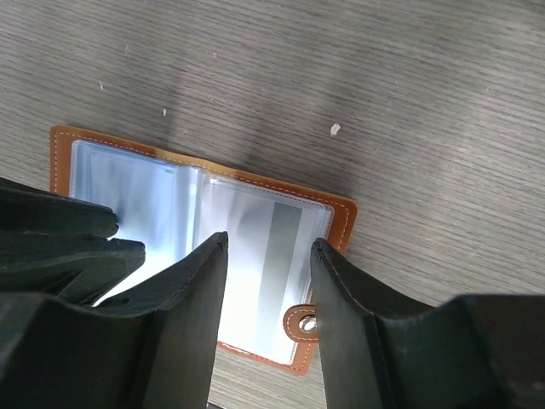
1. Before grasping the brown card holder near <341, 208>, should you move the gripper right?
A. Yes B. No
A
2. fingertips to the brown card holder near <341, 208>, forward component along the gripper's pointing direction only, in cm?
1.3 cm
